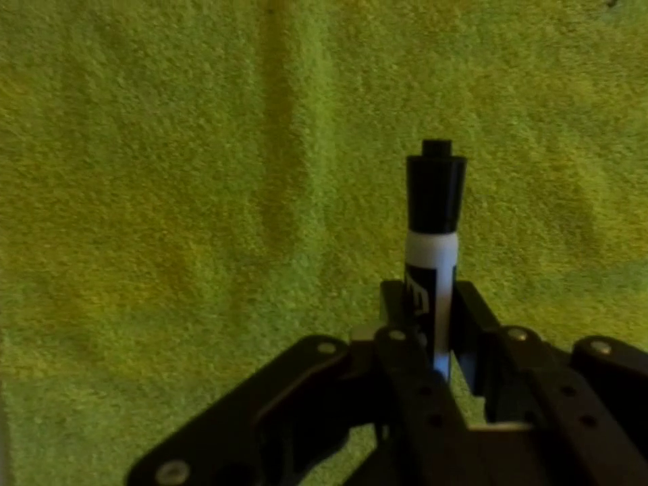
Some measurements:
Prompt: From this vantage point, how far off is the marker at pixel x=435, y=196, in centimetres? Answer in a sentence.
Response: The marker at pixel x=435, y=196 has a depth from the camera of 14 centimetres.

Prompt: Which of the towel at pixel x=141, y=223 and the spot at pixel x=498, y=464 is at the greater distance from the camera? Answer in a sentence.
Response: Of the towel at pixel x=141, y=223 and the spot at pixel x=498, y=464, the one sitting further away is the towel at pixel x=141, y=223.

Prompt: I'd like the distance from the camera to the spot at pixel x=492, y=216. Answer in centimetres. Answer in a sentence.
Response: The spot at pixel x=492, y=216 appears at a camera distance of 23 centimetres.

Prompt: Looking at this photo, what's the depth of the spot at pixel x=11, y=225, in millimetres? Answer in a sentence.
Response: The spot at pixel x=11, y=225 sits 231 millimetres from the camera.

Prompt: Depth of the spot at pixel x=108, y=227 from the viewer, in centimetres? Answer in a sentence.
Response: The depth of the spot at pixel x=108, y=227 is 23 centimetres.

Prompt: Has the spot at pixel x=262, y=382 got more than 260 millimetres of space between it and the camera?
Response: no

